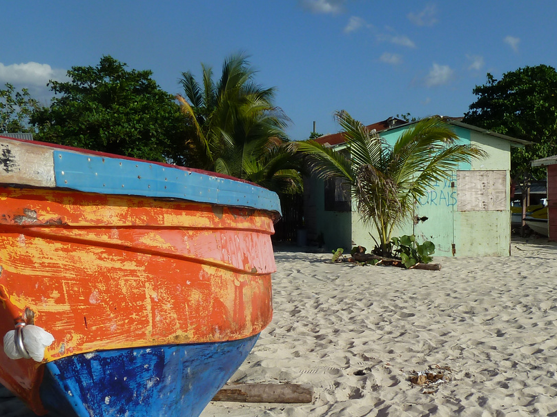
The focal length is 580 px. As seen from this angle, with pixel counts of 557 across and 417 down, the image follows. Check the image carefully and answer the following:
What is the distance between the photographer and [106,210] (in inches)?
84.5

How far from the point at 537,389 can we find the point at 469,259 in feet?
28.9

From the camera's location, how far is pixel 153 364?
2.34 m

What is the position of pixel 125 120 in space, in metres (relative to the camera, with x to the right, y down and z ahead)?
(-4.78, -2.73, 19.54)

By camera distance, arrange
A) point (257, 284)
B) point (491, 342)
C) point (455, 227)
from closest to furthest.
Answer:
point (257, 284) → point (491, 342) → point (455, 227)

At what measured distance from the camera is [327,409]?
3.96 metres

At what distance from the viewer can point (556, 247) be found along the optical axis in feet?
49.3

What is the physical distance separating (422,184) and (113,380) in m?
10.2

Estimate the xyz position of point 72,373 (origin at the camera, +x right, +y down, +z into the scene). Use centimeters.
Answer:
(-70, 57, 205)

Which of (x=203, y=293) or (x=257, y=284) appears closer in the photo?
(x=203, y=293)

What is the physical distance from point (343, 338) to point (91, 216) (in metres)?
3.90

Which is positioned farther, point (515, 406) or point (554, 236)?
point (554, 236)

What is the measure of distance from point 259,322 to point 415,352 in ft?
7.83

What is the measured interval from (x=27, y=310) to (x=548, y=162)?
54.8 ft

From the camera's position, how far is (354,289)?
27.2 ft

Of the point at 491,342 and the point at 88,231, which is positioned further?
the point at 491,342

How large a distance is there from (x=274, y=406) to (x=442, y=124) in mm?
8642

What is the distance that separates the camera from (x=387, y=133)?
12.9 meters

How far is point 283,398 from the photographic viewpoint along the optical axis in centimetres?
407

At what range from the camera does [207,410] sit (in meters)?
4.00

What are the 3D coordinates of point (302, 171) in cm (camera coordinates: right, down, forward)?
(72, -101, 1671)

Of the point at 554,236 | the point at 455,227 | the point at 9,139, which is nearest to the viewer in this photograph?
the point at 9,139

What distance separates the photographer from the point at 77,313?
206 centimetres
